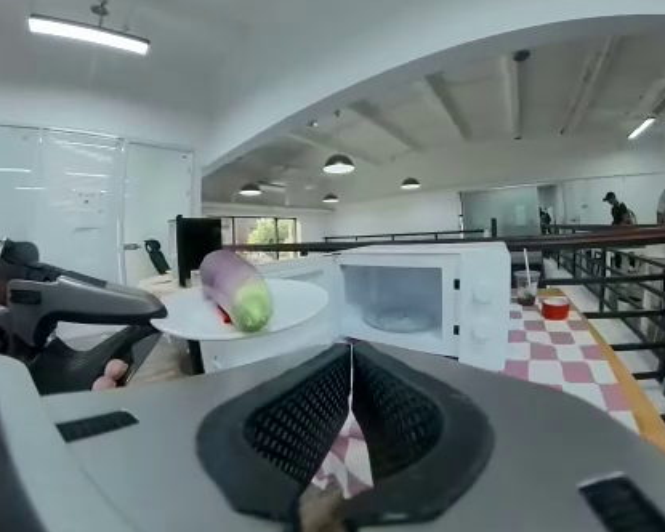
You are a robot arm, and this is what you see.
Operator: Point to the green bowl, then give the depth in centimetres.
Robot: I'd need a view that shows the green bowl, and this one doesn't.
